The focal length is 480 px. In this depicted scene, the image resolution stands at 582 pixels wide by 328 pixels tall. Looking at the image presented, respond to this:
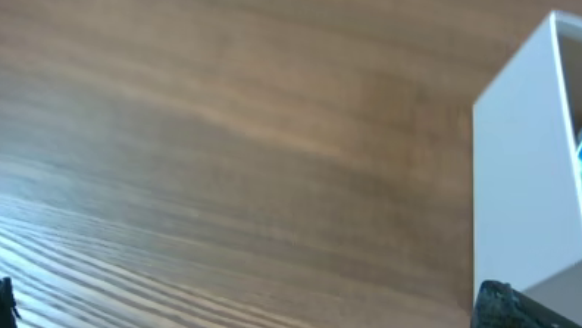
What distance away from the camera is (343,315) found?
29.4 centimetres

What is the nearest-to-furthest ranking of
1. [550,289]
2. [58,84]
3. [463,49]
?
[550,289] < [58,84] < [463,49]

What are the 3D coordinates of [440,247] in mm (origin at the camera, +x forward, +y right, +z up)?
(336, 99, -56)

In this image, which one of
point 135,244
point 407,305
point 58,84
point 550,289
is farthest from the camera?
point 58,84

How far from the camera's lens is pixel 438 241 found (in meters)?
0.338

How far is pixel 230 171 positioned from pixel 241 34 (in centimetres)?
14.2

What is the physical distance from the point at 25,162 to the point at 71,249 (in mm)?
71

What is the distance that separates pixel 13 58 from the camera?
1.119 ft

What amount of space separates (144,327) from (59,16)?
0.867 ft

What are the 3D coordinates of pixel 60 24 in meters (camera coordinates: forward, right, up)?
(0.370, -0.190, 0.115)

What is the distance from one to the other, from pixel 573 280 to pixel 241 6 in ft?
1.076

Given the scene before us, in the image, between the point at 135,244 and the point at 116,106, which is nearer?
the point at 135,244

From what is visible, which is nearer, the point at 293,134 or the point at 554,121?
the point at 554,121

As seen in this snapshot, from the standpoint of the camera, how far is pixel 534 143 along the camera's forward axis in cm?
30.5

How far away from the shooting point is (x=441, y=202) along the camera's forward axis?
1.173 ft

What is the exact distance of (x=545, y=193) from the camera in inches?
10.91

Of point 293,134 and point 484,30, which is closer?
point 293,134

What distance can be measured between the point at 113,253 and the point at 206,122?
0.116m

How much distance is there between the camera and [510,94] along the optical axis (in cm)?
35.6

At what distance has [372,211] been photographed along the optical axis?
34.0 centimetres

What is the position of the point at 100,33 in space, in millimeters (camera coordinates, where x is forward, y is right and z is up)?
(374, -157, 108)

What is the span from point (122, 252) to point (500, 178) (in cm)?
25.1

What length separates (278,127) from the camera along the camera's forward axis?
1.185 ft
